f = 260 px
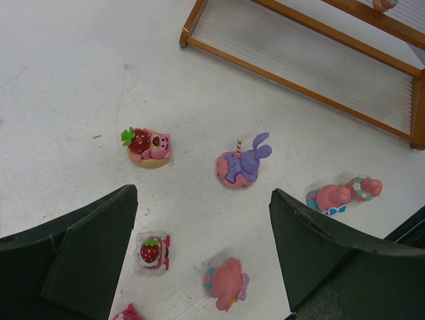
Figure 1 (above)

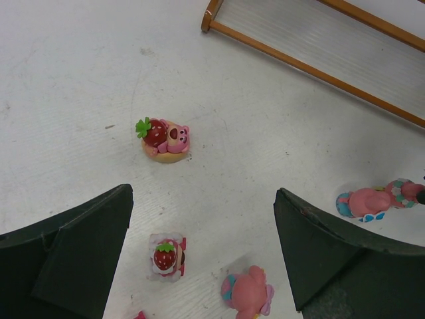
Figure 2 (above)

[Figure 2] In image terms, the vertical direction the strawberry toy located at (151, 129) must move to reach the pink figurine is down.
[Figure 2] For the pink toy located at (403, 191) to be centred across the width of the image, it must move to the left.
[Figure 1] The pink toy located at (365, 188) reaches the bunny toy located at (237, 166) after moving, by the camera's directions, 19.1 cm left, 3.2 cm up and 1.1 cm back.
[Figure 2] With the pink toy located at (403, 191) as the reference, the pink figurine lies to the left in the picture.
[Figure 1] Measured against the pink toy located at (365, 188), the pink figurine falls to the left in the image.
